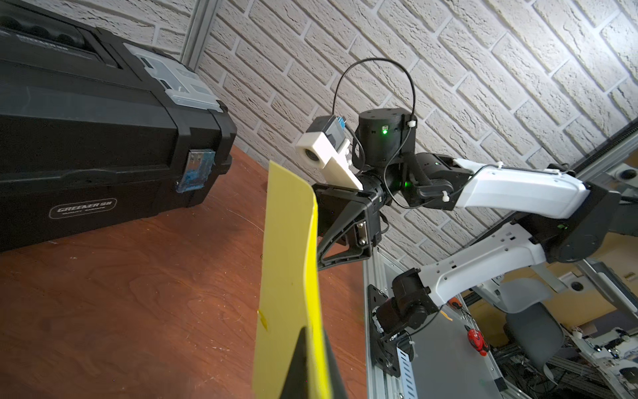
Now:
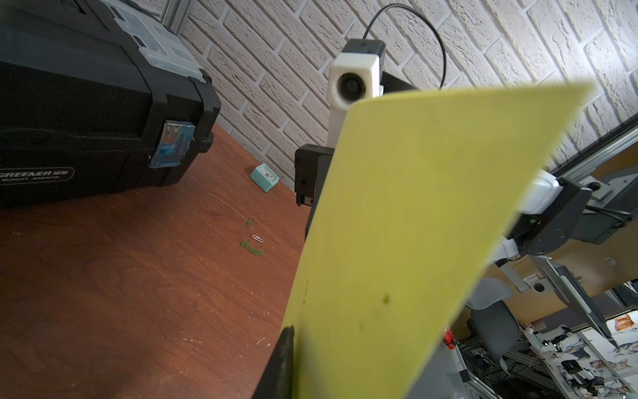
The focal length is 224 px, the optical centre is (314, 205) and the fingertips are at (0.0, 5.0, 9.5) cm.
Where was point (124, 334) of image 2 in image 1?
[162, 343]
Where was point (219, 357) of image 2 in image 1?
[246, 364]
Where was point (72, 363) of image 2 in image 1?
[121, 369]
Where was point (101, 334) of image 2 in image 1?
[143, 343]
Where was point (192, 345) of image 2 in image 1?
[221, 353]
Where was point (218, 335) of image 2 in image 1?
[244, 343]
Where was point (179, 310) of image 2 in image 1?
[208, 320]
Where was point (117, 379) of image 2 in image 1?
[158, 384]
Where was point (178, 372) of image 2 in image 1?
[210, 378]
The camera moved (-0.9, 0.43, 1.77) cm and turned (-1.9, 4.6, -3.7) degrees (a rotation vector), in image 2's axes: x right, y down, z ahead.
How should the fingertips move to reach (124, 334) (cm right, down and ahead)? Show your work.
Same point in image 1: (162, 343)
Lens distortion: small
With the camera's turn undone = (162, 343) rotated by (1.9, -4.6, 3.7) degrees = (129, 330)
Parallax in x = 129 - 124 = 5 px, too small to triangulate
Estimated depth: about 23.9 cm
Right of the camera: about -20.3 cm
Down from the camera: about 12.9 cm
From the fingertips = (right, down, depth) - fingertips = (-20.3, 12.9, 23.9) - (0.0, 5.0, 9.5) = (-20.3, 7.9, 14.4) cm
Is that point where the fingertips would close? no
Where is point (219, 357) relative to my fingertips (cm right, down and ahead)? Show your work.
Same point in image 1: (246, 364)
Lens distortion: small
With the camera's turn undone = (246, 364) rotated by (1.9, -4.6, 3.7) degrees = (218, 352)
Parallax in y = 352 - 357 = -5 px, too small to triangulate
Estimated depth: about 28.6 cm
Right of the camera: about -12.1 cm
Down from the camera: about 18.1 cm
From the fingertips = (right, down, depth) - fingertips = (-12.1, 18.1, 28.6) - (0.0, 5.0, 9.5) = (-12.1, 13.1, 19.1) cm
Is that point where the fingertips would close? no
